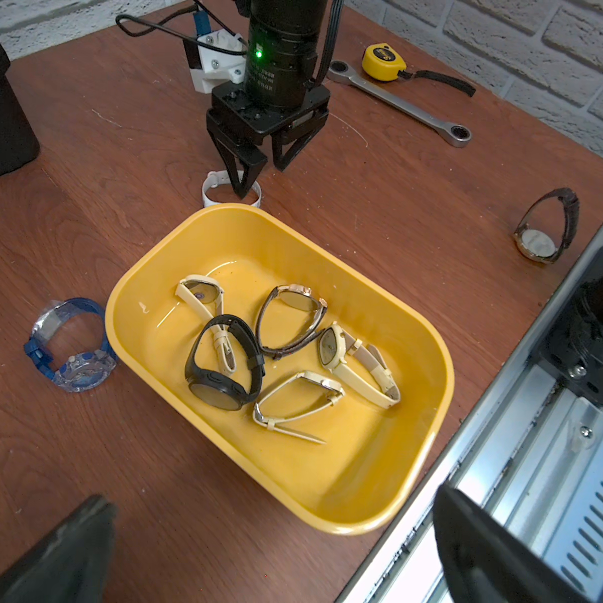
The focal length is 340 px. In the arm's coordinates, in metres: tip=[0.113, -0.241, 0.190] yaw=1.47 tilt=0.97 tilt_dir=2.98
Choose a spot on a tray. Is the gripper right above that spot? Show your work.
Tray: pixel (350, 469)
Spot straight below the gripper: (259, 503)
Offset right in the picture ≈ 0.071 m
Offset up in the picture ≈ 0.021 m
Picture right, in the arm's axes = (cos(yaw), sin(yaw)) = (cos(1.47), sin(1.47)) = (0.101, 0.995)
Picture up, in the arm's axes = (-sin(yaw), cos(yaw)) = (-0.995, 0.101)
Move = offset right × picture right + offset up × picture up = 0.071 × (0.101, 0.995) + 0.021 × (-0.995, 0.101) = (-0.014, 0.073) m
Target = tip + move = (0.113, -0.241) + (-0.014, 0.073) = (0.099, -0.168) m
Length of the move = √((-0.014)² + 0.073²) = 0.074 m
Lined up (within 0.02 m)? 0.074 ≥ 0.02, so no
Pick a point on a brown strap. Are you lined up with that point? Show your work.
Brown strap: pixel (293, 317)
Spot straight below the gripper: (259, 503)
Offset right in the picture ≈ 0.029 m
Offset up in the picture ≈ 0.144 m
Picture right, in the arm's axes = (cos(yaw), sin(yaw)) = (cos(1.47), sin(1.47)) = (0.101, 0.995)
Picture up, in the arm's axes = (-sin(yaw), cos(yaw)) = (-0.995, 0.101)
Move = offset right × picture right + offset up × picture up = 0.029 × (0.101, 0.995) + 0.144 × (-0.995, 0.101) = (-0.140, 0.043) m
Target = tip + move = (0.113, -0.241) + (-0.140, 0.043) = (-0.027, -0.198) m
Length of the move = √((-0.140)² + 0.043²) = 0.146 m
Lined up (within 0.02 m)? 0.146 ≥ 0.02, so no
